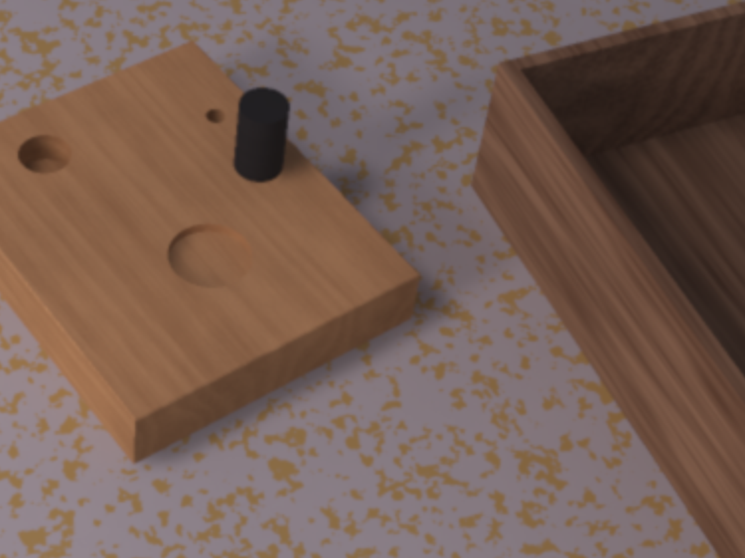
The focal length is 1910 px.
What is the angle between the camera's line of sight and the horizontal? 49°
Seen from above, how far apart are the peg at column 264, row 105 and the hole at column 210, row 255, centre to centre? 4.2 cm
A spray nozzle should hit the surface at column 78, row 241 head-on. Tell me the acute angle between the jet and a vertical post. 0°
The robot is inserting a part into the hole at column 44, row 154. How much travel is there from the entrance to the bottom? 1.1 cm
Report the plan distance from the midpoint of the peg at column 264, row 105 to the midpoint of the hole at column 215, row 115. 2.5 cm
